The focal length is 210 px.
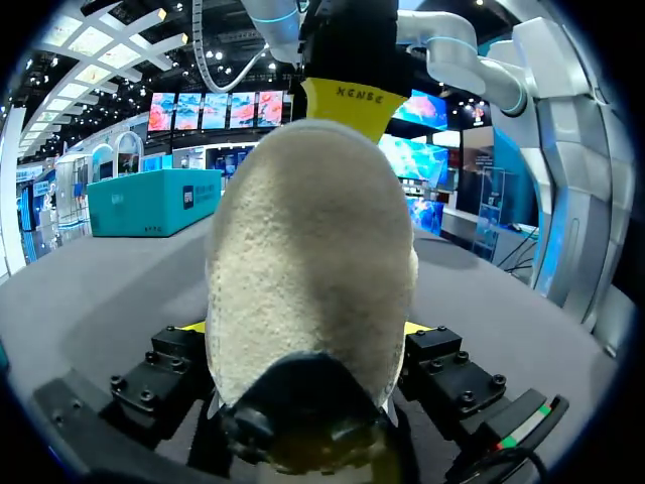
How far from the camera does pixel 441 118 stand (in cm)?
228.2

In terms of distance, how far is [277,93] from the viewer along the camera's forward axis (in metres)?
4.33

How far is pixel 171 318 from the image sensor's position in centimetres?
14.6

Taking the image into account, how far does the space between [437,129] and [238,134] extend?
14.128 feet

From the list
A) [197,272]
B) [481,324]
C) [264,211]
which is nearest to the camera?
[264,211]

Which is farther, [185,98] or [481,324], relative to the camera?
[185,98]

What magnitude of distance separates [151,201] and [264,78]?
560.0 centimetres

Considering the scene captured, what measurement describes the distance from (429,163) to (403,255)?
286.7 cm

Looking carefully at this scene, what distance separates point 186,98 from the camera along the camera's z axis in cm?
375.5

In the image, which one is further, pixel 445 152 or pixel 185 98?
pixel 185 98

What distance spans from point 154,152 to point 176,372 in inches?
244.25

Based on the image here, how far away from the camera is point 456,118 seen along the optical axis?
3052mm

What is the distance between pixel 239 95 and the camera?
4159 mm

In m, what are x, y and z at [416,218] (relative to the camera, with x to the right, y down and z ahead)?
(1.231, -0.284, 2.404)

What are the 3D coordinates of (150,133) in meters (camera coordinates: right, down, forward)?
(-4.321, -2.816, 3.766)

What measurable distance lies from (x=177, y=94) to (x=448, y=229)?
23.073ft

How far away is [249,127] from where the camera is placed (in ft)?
14.72

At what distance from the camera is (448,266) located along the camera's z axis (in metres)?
0.28

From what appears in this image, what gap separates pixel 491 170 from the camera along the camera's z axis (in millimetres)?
1680

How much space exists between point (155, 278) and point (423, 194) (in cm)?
293.8

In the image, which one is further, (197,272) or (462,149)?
(462,149)

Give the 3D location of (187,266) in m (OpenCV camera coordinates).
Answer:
(-0.172, 0.034, 0.249)

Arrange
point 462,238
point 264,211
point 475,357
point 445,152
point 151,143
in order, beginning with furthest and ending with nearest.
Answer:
point 151,143 > point 462,238 > point 445,152 > point 475,357 > point 264,211
